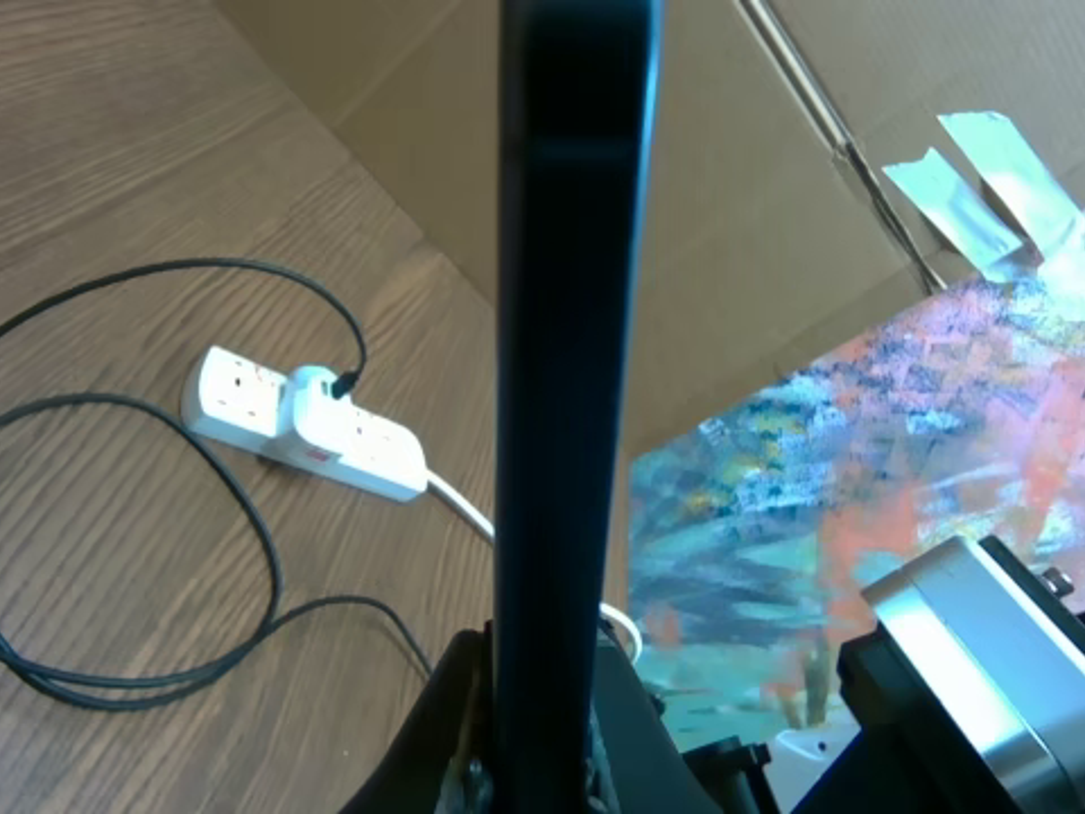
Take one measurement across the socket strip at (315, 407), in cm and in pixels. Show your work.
True size: about 7.0 cm
Edges: (295, 467), (327, 372)
Size in pixels = sqrt((327 - 295)^2 + (467 - 372)^2) = 100 px
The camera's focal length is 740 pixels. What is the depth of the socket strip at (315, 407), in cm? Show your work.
Distance from the camera = focal length * true size / size in pixels = 740 * 7.0 / 100 = 51.8 cm
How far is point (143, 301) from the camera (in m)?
0.51
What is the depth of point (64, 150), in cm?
52.9
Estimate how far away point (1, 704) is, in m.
0.33
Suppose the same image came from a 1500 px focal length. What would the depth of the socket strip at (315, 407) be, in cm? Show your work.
Distance from the camera = focal length * true size / size in pixels = 1500 * 7.0 / 100 = 105.0 cm
